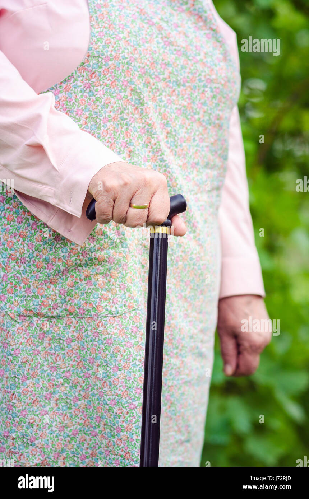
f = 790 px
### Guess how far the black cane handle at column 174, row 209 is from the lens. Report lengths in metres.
~1.023 metres.

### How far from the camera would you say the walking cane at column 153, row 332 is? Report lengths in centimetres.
~98.5 centimetres.

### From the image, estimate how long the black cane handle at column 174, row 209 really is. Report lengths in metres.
~0.130 metres.

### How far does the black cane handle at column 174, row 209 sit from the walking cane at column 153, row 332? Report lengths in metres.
~0.162 metres.

